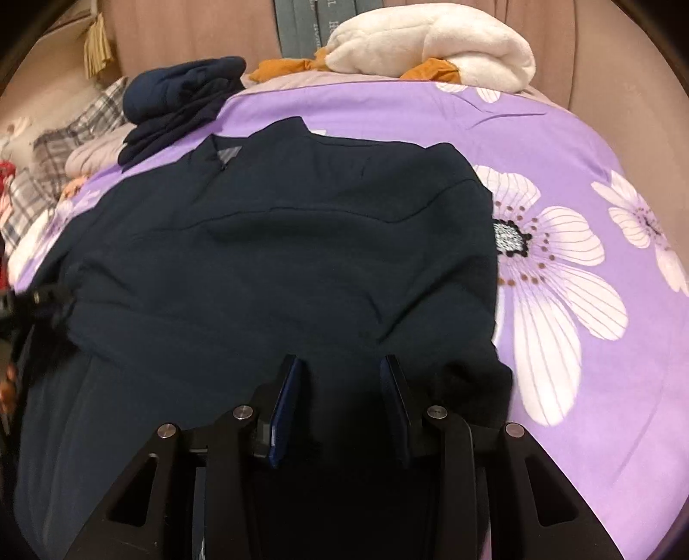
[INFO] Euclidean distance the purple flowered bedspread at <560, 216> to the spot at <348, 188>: 0.203 metres
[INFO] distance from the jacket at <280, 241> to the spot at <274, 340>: 0.066 metres
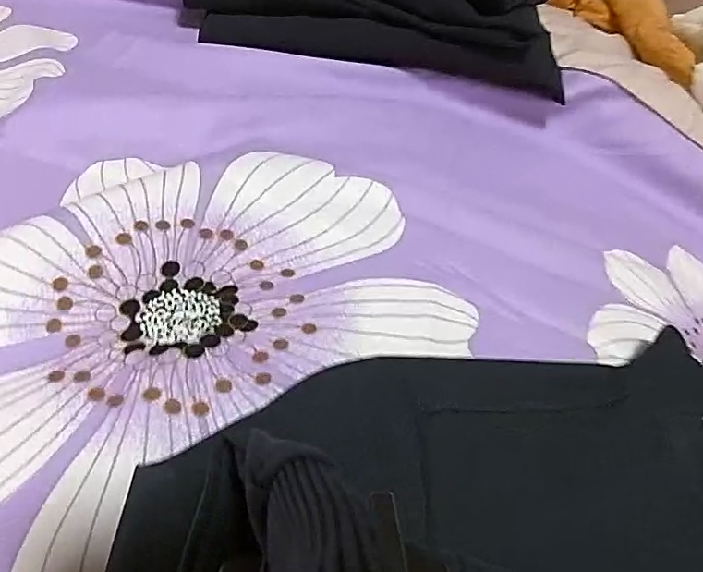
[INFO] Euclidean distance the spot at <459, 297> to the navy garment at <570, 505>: 0.115 metres
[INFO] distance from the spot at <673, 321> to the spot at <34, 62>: 0.450 metres
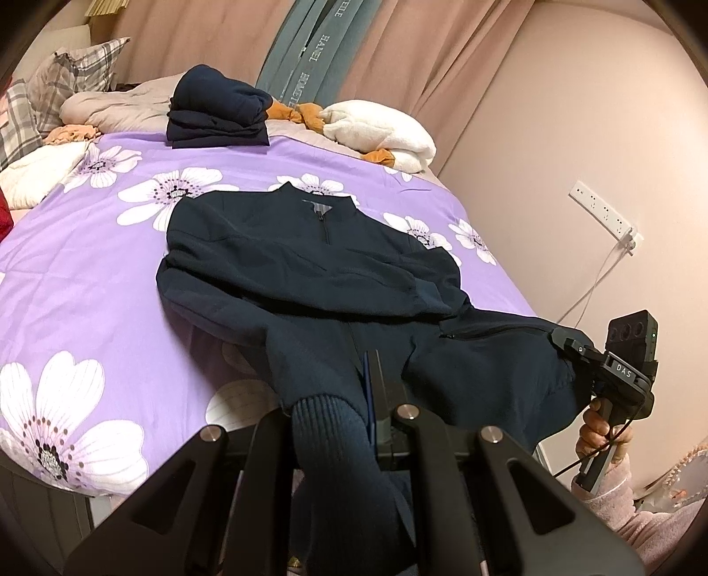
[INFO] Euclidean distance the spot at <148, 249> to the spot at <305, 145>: 0.606 metres
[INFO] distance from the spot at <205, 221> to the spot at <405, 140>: 0.810 metres
